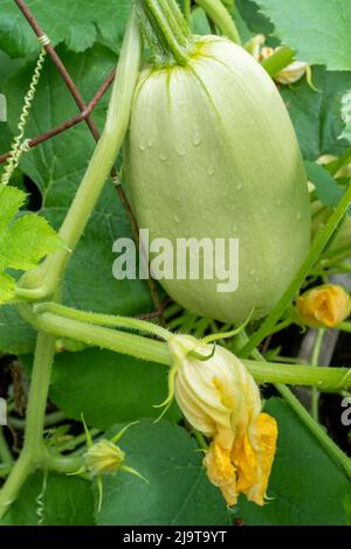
Which is larger in absolute terms, the squash blossom petal @ (225, 417) or the pale green squash?
a) the pale green squash
b) the squash blossom petal
Answer: a)
Estimate the true distance between the squash blossom petal @ (225, 417) and the small flower bud @ (103, 458).
a) 6.6 centimeters
b) 13.5 centimeters
Answer: b)
From this photo, how wide is the pale green squash?
a) 14.0 centimeters
b) 9.3 centimeters
Answer: a)
teleop here, will the squash blossom petal @ (225, 417) fit between the pads at 3 centimeters open?
a) Yes
b) No
Answer: b)
